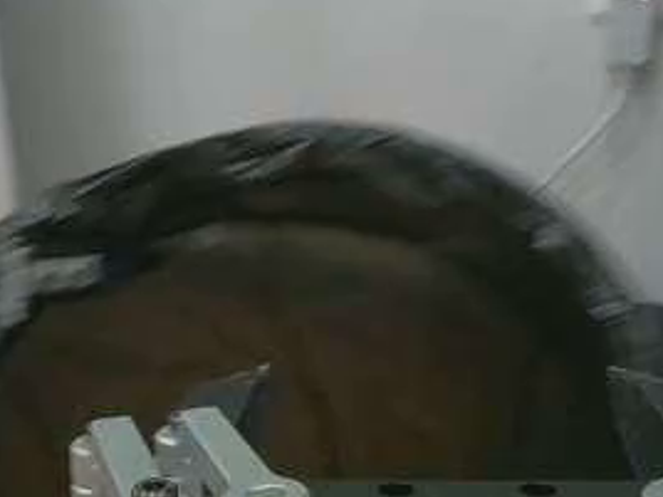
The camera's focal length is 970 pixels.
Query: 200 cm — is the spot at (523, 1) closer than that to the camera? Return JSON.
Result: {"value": true}
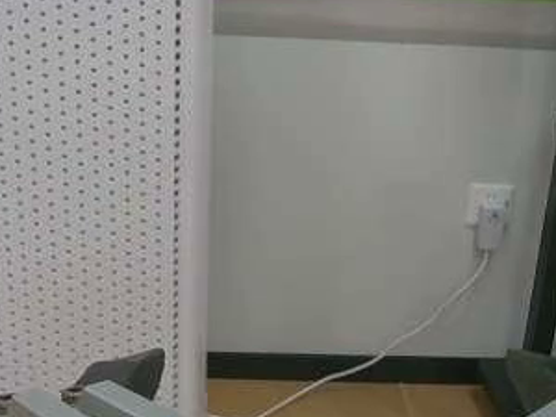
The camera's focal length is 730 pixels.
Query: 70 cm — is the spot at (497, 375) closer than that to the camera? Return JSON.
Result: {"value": false}
